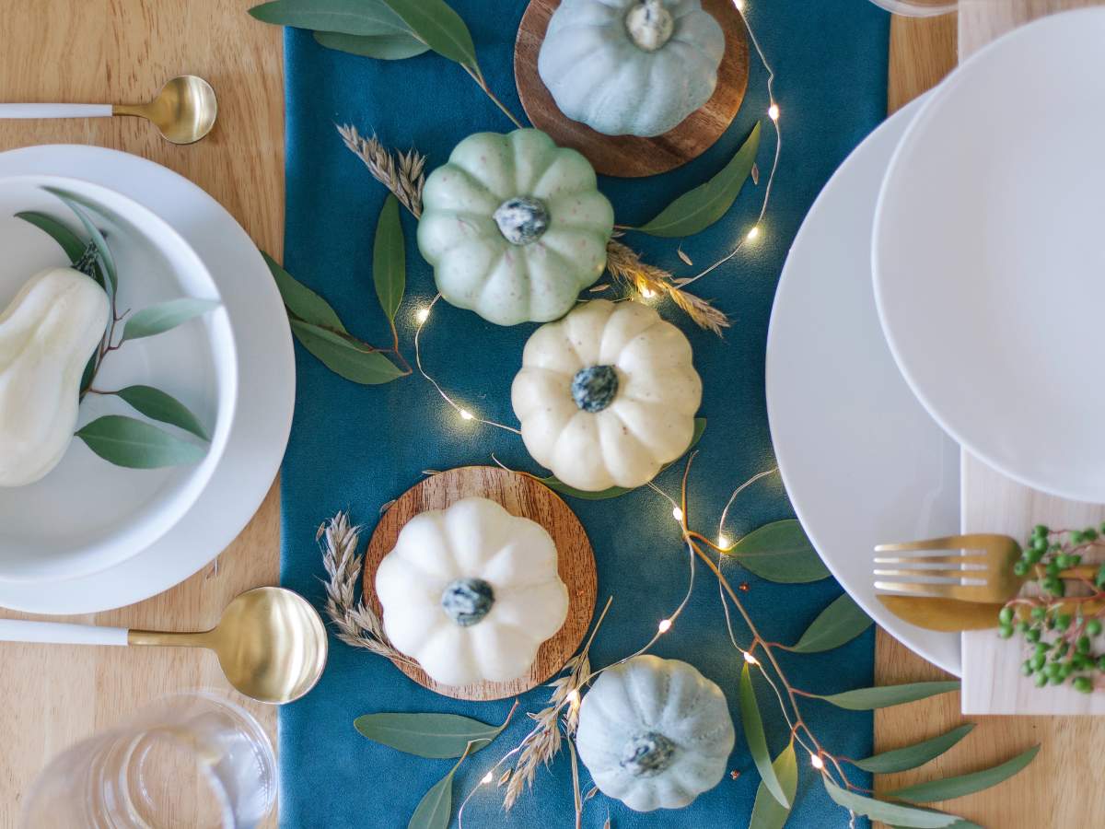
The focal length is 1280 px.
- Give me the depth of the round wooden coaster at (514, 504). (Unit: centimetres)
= 61.5
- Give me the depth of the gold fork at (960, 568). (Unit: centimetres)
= 52.6
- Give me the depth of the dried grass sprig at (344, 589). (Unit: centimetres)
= 61.3
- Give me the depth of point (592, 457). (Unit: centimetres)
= 57.8
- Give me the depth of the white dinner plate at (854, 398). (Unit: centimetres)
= 55.7
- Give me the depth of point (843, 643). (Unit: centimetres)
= 61.6
